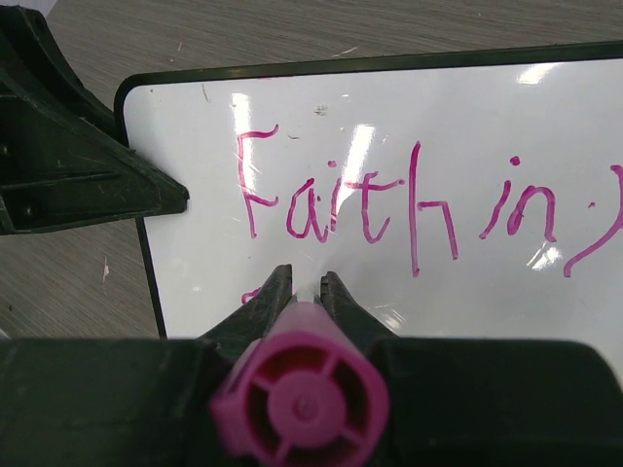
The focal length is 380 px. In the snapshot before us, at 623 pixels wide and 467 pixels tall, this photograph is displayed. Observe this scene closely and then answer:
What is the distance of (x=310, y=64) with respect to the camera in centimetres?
16.0

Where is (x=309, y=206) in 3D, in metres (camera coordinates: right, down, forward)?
(-0.002, -0.013, 0.182)

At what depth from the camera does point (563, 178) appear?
0.14 m

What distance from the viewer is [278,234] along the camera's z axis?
19.3 centimetres

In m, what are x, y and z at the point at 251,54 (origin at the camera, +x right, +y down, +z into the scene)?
(-0.060, -0.173, 0.368)

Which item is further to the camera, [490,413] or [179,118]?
[179,118]

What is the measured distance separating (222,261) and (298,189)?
64 mm

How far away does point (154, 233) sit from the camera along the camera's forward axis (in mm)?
221

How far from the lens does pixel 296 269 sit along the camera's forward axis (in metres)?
0.20

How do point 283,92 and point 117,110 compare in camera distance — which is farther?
point 117,110

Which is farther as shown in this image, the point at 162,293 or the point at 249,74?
the point at 162,293

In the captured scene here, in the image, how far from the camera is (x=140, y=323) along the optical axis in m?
0.32

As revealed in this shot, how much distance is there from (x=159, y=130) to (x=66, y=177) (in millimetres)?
49

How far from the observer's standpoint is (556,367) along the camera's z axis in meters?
0.03

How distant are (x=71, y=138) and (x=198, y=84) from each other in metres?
0.07

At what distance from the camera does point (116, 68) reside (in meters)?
0.42

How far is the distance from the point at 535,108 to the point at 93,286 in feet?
1.18

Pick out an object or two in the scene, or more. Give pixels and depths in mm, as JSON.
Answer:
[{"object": "pink marker", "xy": [297, 399], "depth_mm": 48}]
